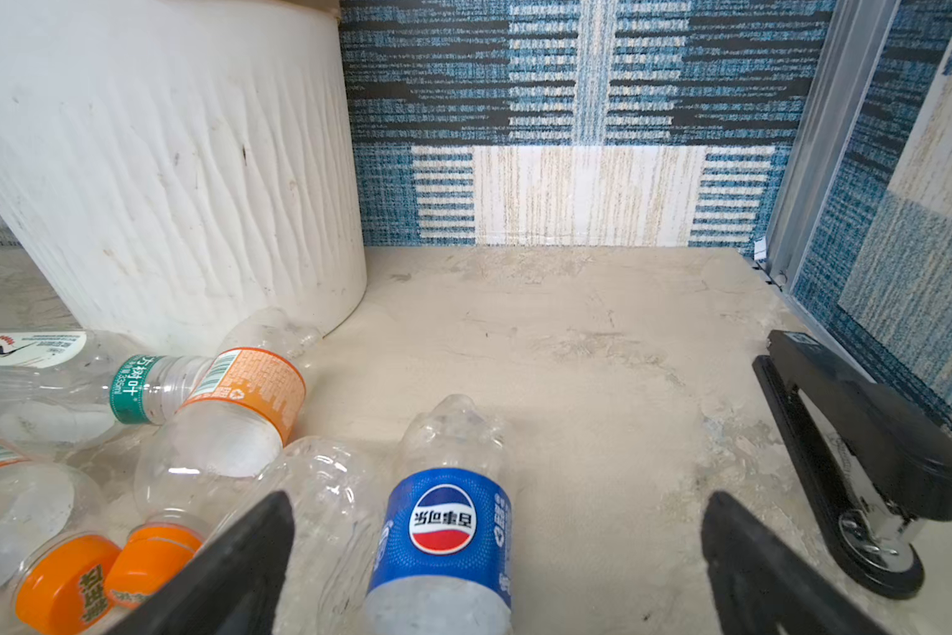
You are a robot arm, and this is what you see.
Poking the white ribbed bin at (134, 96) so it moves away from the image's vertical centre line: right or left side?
right

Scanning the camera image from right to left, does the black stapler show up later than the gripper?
no

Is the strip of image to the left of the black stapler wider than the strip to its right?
yes

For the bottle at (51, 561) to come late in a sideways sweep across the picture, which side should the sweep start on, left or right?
right

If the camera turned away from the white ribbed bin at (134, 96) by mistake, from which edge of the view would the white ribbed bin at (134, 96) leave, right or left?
left

